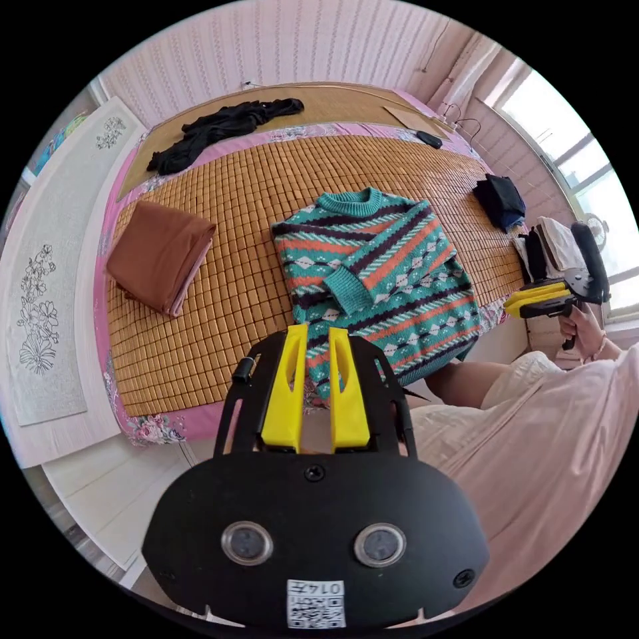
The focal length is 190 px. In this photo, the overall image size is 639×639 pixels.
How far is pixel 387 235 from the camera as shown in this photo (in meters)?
0.463

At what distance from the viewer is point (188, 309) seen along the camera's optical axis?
42.9 cm

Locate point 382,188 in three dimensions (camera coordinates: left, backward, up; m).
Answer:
(-0.214, -0.528, 0.473)

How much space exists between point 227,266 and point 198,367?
0.906ft

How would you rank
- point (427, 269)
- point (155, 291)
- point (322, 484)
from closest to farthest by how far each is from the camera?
point (322, 484) → point (155, 291) → point (427, 269)

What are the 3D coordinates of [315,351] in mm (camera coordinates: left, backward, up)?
(12, -426, -60)

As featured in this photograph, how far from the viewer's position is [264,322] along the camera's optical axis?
1.458 feet

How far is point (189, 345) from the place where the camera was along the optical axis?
1.391 feet

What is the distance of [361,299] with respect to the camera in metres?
0.430

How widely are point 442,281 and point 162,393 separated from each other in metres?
0.885

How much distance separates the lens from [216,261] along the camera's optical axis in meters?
0.450

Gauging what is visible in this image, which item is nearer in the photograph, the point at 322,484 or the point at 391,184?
the point at 322,484

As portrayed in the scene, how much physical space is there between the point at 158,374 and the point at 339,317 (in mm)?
531

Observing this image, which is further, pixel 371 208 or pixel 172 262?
pixel 371 208

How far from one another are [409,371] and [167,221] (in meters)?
0.777

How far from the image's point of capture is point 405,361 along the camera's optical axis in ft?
1.508

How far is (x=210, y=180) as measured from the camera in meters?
0.475

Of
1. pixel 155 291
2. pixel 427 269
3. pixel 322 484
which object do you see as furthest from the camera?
pixel 427 269

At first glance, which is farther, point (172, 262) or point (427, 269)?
point (427, 269)

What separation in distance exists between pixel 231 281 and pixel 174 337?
0.227m

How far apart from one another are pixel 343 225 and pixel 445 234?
1.266 ft

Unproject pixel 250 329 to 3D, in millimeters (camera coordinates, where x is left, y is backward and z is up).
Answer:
(171, -437, -11)

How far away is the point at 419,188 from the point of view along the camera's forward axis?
0.546 metres
